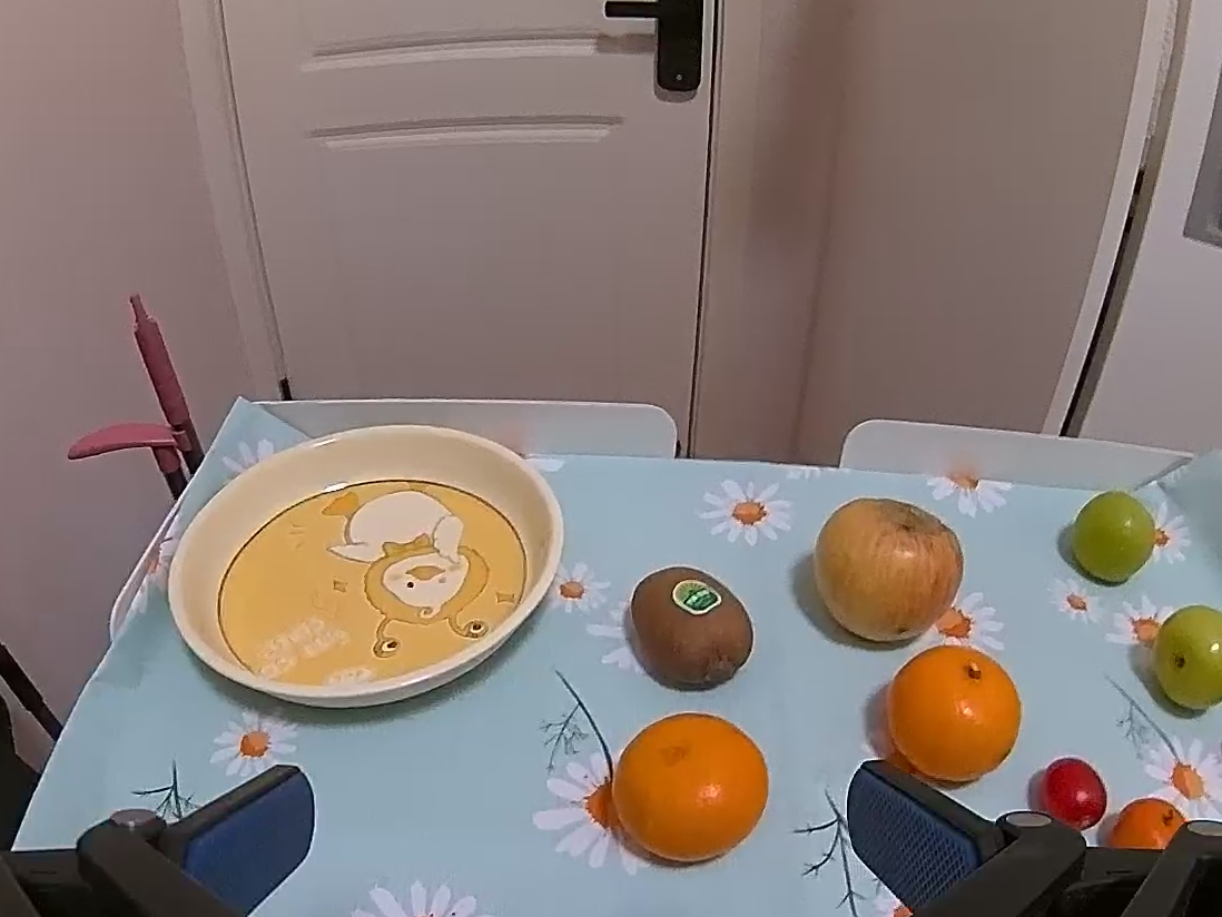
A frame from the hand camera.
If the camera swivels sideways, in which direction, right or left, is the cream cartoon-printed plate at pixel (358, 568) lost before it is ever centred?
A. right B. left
A
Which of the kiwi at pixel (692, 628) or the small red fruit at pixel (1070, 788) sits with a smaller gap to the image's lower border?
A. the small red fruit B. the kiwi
A
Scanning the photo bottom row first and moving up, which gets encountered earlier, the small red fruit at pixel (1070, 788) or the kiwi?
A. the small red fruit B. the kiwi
A
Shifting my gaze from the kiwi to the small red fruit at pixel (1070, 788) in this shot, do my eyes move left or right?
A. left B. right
B
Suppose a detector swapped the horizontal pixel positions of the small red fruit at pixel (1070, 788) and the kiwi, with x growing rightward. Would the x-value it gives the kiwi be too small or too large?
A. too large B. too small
A
